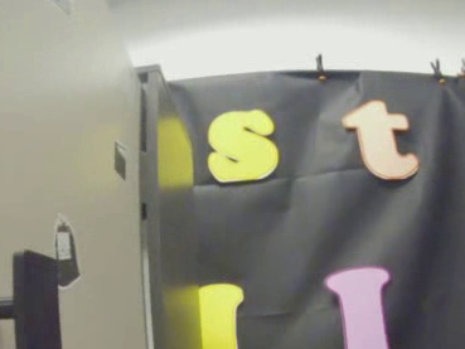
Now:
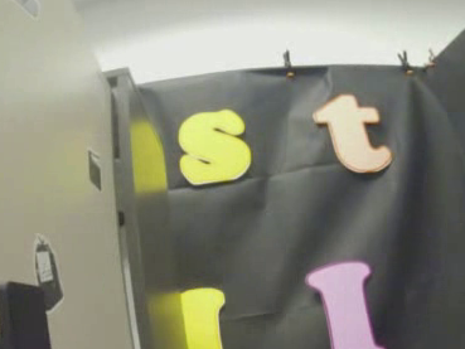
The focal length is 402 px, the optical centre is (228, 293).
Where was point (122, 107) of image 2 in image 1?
[152, 102]
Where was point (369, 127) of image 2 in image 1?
[398, 135]
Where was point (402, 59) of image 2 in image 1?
[435, 68]
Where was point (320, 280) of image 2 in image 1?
[339, 283]
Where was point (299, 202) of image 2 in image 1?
[323, 205]
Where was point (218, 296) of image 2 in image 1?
[237, 293]
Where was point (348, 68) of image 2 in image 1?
[380, 75]
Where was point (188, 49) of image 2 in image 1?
[223, 49]
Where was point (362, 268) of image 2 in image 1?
[381, 275]
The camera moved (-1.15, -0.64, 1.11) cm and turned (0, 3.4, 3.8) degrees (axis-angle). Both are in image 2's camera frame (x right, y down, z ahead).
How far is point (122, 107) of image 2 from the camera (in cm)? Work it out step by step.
Same point in image 1: (152, 102)
Lens distortion: too large to triangulate
Depth ≈ 46.5 cm
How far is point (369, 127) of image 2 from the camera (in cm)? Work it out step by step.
Same point in image 1: (398, 135)
Lens distortion: too large to triangulate
Depth ≈ 93.4 cm
